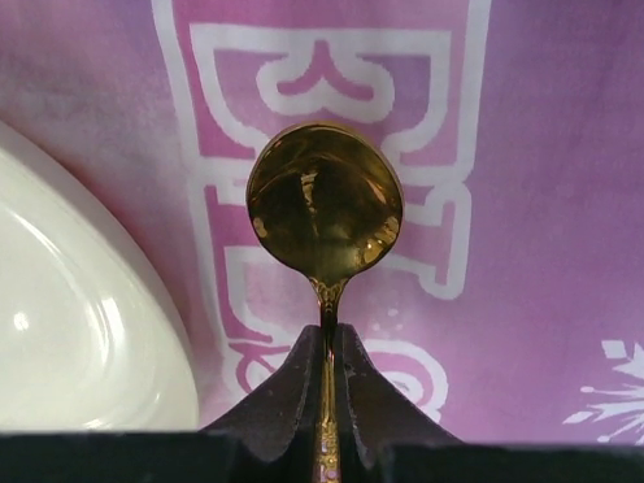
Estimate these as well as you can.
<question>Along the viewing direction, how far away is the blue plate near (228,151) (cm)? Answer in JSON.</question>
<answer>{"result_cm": null}</answer>
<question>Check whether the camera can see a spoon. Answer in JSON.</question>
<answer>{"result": true}</answer>
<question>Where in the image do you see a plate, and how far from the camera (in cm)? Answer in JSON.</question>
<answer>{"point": [46, 323], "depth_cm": 17}</answer>
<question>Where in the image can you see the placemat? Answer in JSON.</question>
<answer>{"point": [577, 207]}</answer>
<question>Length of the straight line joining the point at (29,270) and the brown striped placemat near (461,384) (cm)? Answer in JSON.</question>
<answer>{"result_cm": null}</answer>
